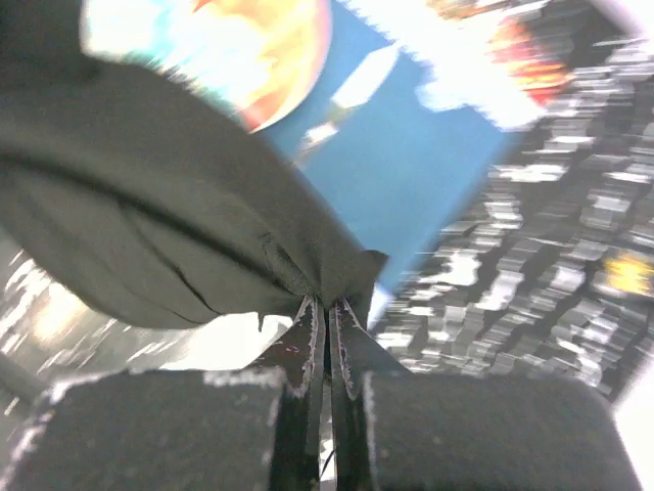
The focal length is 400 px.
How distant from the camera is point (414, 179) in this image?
1.452 ft

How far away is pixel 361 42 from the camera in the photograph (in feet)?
1.422

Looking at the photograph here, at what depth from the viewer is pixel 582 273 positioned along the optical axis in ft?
1.538

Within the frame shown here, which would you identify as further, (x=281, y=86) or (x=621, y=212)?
(x=621, y=212)

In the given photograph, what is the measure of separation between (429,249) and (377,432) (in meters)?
0.427

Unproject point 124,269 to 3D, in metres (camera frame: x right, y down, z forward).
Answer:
(-0.184, 0.017, 0.354)

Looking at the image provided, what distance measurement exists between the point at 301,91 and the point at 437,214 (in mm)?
197

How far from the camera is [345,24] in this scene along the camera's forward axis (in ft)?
1.415

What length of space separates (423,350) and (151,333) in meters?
0.293

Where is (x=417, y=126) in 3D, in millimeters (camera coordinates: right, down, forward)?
(96, -137, 442)

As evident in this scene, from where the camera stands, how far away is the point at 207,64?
0.407 metres

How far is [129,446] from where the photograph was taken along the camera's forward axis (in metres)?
0.031

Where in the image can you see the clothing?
(204, 225)

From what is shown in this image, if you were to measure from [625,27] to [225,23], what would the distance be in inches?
18.23

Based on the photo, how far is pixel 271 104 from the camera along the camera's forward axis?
40.2 centimetres

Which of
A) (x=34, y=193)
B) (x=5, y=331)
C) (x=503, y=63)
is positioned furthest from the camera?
(x=503, y=63)

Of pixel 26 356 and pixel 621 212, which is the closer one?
pixel 26 356

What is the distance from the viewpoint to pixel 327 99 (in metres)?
0.430
